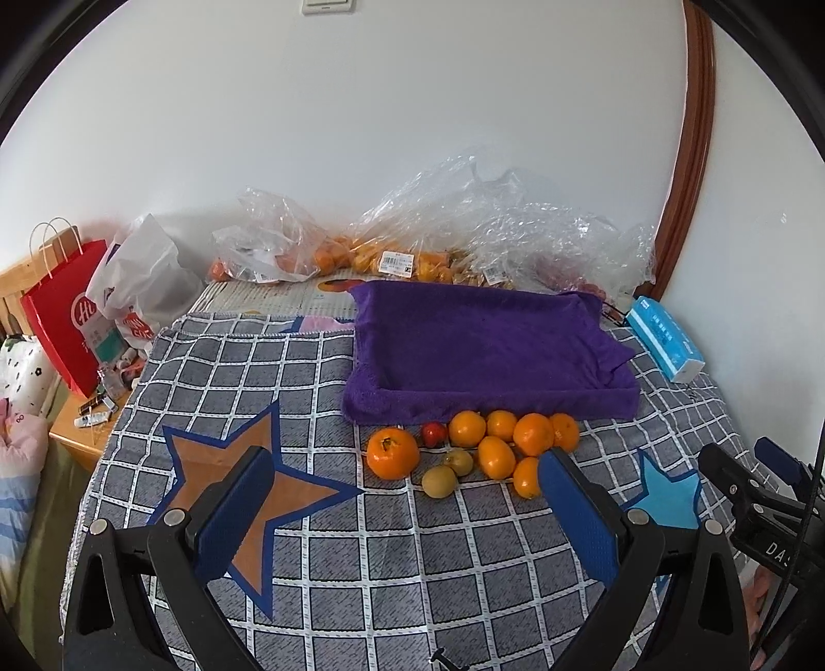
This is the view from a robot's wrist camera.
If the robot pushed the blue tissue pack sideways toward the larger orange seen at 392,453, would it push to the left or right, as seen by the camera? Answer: left
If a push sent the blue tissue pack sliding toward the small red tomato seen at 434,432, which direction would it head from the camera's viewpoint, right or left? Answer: left
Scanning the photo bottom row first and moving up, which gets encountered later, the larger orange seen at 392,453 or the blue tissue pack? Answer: the blue tissue pack
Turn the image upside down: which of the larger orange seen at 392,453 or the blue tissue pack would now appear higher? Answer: the larger orange
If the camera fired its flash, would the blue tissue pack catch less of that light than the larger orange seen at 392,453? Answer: yes
